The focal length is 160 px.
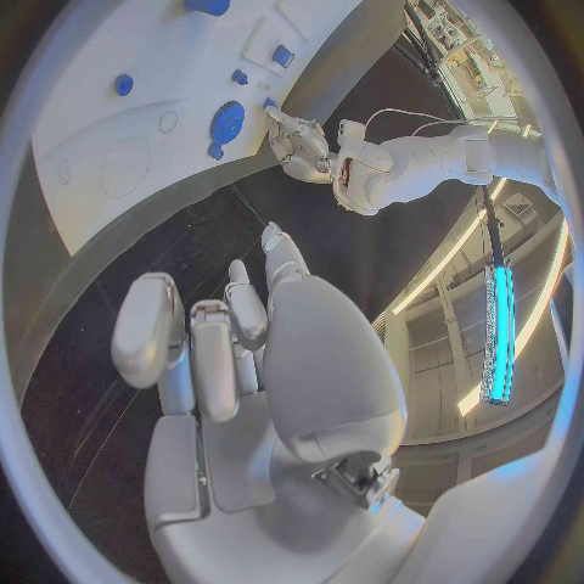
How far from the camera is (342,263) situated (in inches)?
43.54

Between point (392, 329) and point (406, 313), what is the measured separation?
0.812 metres

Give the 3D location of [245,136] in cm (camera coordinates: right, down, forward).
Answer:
(-8.4, -25.0, 27.0)

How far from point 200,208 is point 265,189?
0.396 metres

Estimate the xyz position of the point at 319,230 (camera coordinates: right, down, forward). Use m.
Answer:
(0.210, -0.314, 1.014)

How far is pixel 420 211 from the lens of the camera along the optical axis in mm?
842

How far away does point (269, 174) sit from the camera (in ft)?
2.822

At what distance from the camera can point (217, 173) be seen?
292mm

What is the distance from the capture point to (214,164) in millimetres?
262

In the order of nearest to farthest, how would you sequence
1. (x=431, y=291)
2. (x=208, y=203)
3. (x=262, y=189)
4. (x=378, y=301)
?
(x=208, y=203)
(x=262, y=189)
(x=378, y=301)
(x=431, y=291)

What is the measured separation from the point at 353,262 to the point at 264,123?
970 mm

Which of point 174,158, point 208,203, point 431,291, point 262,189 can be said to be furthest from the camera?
point 431,291

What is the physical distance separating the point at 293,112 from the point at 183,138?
30.8cm

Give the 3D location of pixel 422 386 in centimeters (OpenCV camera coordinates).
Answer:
(226.2, 126.1, 199.7)

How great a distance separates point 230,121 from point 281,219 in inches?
32.53

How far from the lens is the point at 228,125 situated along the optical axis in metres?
0.185

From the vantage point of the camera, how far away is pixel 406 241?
37.66 inches

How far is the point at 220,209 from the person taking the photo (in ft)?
2.514

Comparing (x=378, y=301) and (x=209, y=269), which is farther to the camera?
(x=378, y=301)

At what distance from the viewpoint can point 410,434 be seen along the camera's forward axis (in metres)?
1.752

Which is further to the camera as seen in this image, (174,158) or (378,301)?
(378,301)

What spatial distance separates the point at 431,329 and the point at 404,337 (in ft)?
1.811
